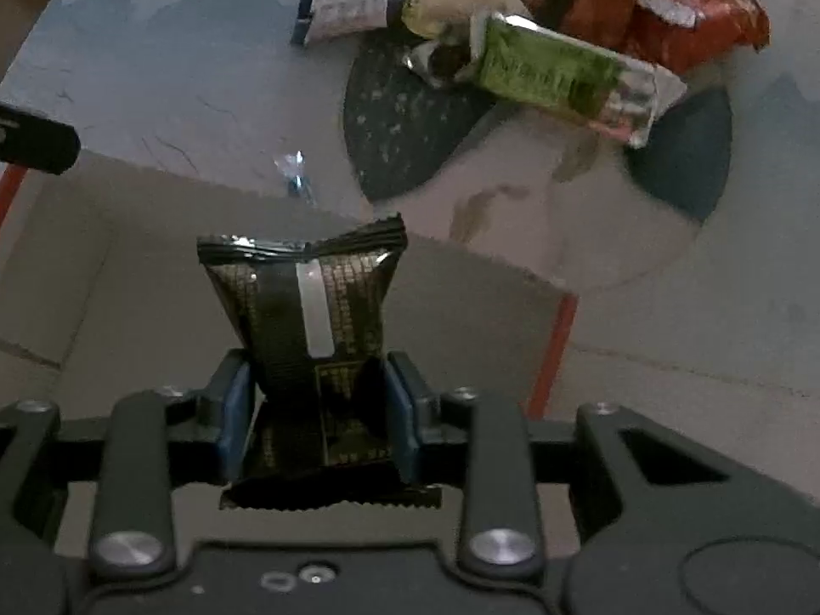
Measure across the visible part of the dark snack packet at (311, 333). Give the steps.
True size ≈ 5.4 cm
Edges: (301, 242), (331, 502)
Size in the image = √((331 − 301)² + (502 − 242)²) = 262 px
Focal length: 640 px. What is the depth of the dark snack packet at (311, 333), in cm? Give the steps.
Depth = focal length × true size ÷ size in the image = 640 × 5.4 ÷ 262 = 13.2 cm
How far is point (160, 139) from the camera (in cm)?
41.6
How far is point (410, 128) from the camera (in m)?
0.369
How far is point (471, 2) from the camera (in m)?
0.347
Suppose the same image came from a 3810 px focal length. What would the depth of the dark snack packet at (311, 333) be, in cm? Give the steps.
Depth = focal length × true size ÷ size in the image = 3810 × 5.4 ÷ 262 = 78.5 cm
